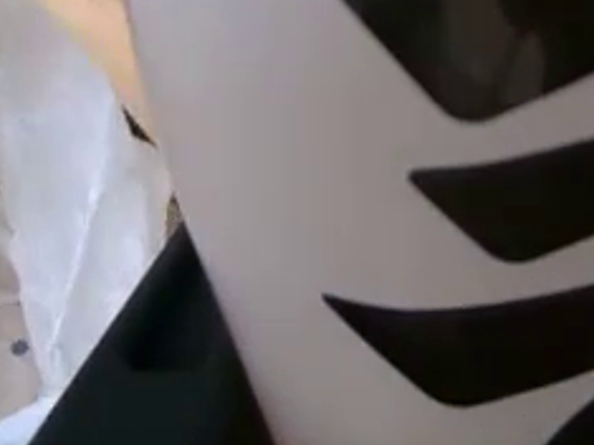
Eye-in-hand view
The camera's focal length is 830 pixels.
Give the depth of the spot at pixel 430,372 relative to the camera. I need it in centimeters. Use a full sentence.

From the lens, the spot at pixel 430,372 is about 6.5 centimeters away.

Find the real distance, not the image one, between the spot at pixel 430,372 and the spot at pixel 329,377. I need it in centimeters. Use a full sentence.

A straight line from the spot at pixel 430,372 to the spot at pixel 329,377 would be 1.0 centimeters long.

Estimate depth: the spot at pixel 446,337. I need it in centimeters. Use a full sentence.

The spot at pixel 446,337 has a depth from the camera of 6.2 centimeters.

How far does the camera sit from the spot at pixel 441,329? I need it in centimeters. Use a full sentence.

The distance between the lens and the spot at pixel 441,329 is 6.2 centimeters.

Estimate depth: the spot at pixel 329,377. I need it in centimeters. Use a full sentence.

The camera is separated from the spot at pixel 329,377 by 7.1 centimeters.

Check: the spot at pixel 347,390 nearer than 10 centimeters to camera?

Yes

